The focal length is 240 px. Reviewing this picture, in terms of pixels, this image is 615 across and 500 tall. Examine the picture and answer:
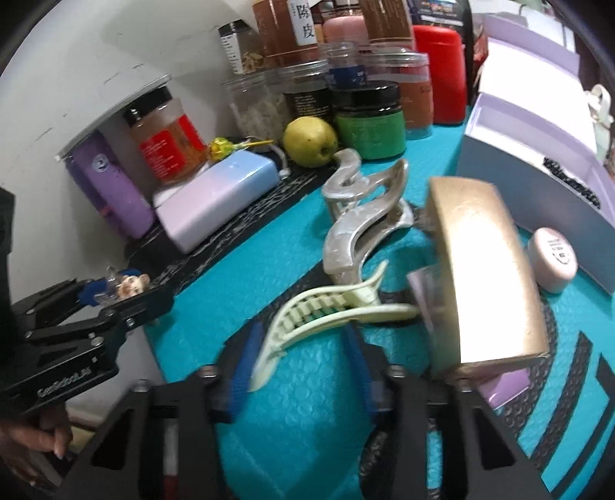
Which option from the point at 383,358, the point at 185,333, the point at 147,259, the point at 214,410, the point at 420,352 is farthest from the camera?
the point at 147,259

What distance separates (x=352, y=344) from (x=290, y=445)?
0.063m

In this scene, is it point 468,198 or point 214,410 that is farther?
point 468,198

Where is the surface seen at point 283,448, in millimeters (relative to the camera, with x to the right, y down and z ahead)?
(-9, 94, 93)

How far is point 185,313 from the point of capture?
0.157m

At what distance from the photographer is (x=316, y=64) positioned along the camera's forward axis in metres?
0.184

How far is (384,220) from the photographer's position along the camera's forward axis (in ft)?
0.484

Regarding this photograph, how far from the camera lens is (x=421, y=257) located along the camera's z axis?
14.3 cm

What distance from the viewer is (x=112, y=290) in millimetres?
129

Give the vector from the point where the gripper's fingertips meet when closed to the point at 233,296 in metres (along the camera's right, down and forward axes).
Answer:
(-0.048, -0.013, 0.027)

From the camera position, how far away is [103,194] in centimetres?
17.6

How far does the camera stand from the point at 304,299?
0.416 feet

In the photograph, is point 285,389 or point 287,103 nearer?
point 285,389

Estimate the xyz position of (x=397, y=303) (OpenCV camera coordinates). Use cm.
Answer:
(5.5, 2.4, 12.8)

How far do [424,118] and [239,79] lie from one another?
224 mm

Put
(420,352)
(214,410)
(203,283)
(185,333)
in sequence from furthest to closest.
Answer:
(203,283) > (185,333) > (420,352) > (214,410)

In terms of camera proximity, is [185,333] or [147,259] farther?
[147,259]

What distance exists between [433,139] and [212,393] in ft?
1.051

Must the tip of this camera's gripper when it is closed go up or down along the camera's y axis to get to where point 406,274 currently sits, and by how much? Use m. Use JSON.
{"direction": "up", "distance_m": 0.029}

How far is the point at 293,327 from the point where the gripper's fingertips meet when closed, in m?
0.007

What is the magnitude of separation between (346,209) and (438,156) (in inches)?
6.13

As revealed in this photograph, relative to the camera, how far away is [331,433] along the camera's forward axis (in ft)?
0.309

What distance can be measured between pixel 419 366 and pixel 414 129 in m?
0.254

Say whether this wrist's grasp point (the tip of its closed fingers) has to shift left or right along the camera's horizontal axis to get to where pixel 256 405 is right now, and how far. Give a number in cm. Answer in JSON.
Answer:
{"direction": "left", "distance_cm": 2.6}

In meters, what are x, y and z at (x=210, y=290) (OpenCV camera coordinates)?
(-0.068, 0.021, 0.165)

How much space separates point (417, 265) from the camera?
14.1 centimetres
